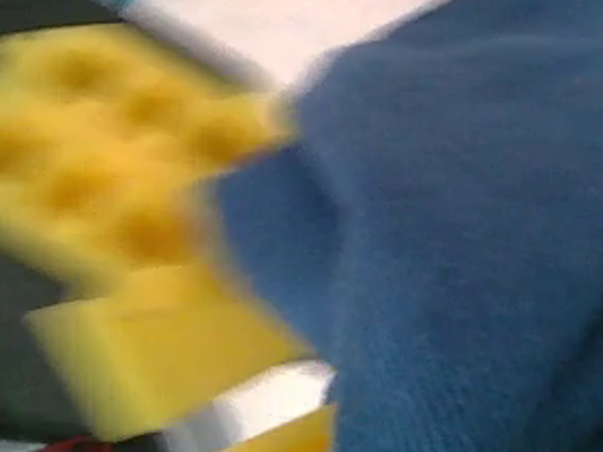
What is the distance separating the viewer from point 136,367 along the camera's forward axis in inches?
4.80

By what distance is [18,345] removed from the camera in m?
0.127

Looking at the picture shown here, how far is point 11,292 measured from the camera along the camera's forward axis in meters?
0.115

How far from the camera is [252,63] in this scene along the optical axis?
0.507 meters

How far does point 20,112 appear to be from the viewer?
0.411 feet

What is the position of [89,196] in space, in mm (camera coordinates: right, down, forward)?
(-30, -5, 125)

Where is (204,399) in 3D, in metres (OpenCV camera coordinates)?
(-0.014, 0.026, 0.132)

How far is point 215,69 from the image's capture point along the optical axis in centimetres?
14.1

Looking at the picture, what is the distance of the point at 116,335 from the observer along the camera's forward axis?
116 millimetres

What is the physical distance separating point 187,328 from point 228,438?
0.316m

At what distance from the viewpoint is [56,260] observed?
0.381ft

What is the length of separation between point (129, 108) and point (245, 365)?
4.3 centimetres

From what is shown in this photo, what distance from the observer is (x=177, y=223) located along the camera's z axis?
0.412 ft

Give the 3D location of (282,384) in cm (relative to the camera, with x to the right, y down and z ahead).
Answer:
(-0.8, 7.2, 40.3)
